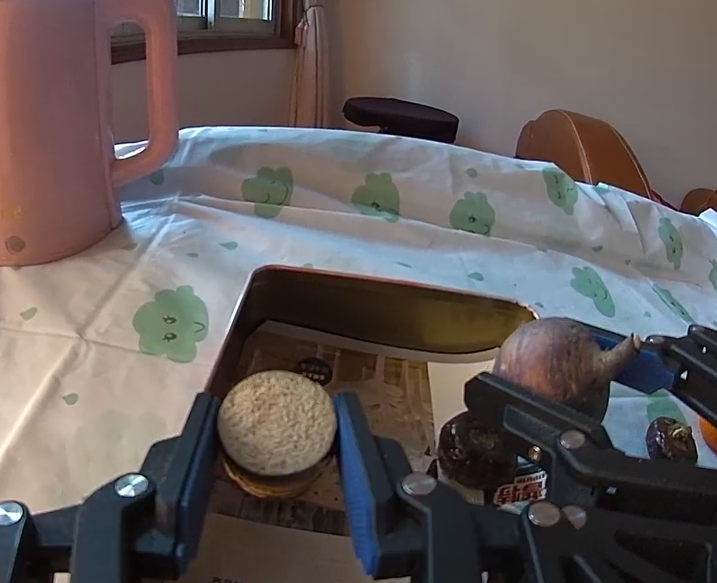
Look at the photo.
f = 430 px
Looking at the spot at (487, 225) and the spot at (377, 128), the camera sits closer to the spot at (487, 225).
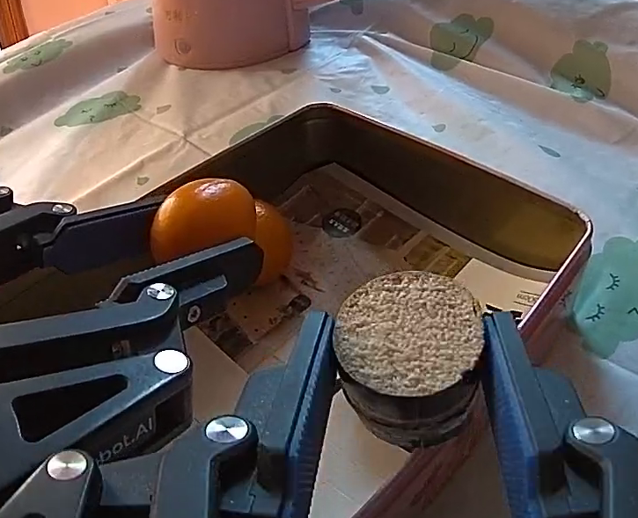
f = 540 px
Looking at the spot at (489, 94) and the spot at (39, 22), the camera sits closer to the spot at (489, 94).
